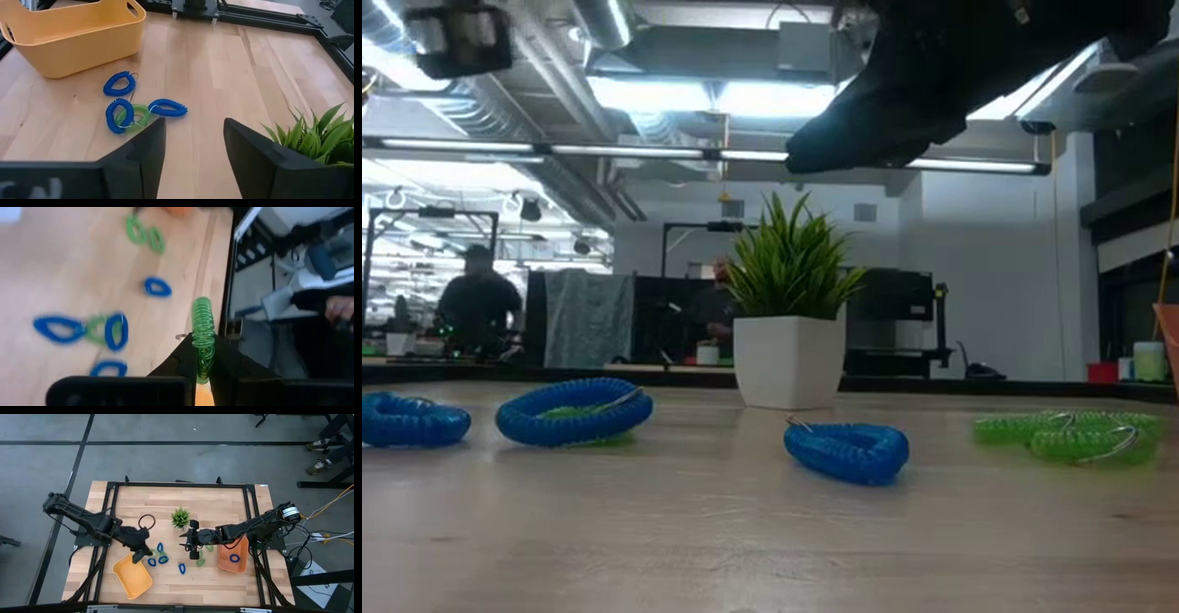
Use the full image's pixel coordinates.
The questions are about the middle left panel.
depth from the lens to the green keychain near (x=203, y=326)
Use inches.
3.7 in.
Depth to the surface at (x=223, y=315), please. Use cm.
43.5 cm.
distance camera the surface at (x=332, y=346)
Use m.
0.649 m.
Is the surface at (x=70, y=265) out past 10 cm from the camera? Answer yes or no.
Yes.
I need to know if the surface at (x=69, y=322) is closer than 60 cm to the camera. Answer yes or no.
Yes.
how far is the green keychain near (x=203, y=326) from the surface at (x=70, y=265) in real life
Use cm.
25.9 cm.
